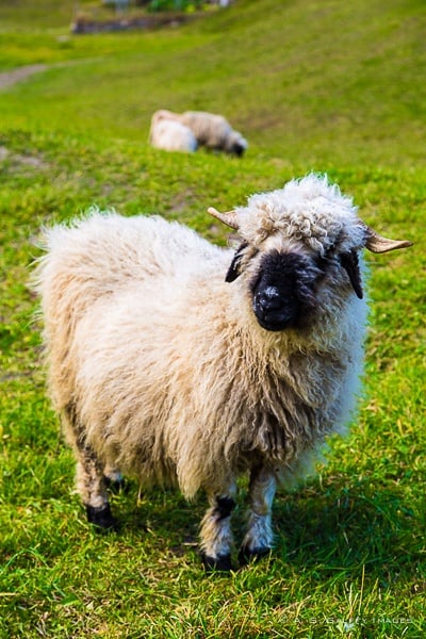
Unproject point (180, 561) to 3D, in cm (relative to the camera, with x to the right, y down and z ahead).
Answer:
(-15, 115, 357)

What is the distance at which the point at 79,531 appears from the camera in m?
3.79

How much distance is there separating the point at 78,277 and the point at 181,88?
2352 cm

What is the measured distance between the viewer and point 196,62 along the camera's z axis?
97.8 ft

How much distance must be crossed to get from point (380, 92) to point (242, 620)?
2123cm

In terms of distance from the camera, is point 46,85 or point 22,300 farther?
point 46,85

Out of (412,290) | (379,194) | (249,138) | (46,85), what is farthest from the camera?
(46,85)

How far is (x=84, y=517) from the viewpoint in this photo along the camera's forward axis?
3.91 m

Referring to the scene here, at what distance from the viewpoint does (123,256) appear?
383 centimetres

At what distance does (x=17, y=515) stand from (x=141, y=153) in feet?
18.7

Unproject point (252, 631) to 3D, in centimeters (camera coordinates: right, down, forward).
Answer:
(16, 123, 296)

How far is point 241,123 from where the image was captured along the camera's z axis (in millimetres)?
20750

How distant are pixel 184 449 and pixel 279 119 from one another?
18460 mm

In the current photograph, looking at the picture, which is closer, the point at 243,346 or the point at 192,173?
the point at 243,346

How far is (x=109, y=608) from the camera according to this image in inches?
126

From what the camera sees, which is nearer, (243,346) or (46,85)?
(243,346)

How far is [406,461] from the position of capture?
164 inches

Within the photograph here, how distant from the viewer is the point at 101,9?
179ft

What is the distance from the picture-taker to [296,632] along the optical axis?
9.69ft

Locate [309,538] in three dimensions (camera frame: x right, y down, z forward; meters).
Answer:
(0.47, 1.06, 3.65)

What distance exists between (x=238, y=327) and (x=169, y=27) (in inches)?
1807

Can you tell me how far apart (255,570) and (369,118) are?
60.1 ft

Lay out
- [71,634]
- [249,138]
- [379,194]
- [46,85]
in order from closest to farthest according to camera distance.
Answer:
[71,634]
[379,194]
[249,138]
[46,85]
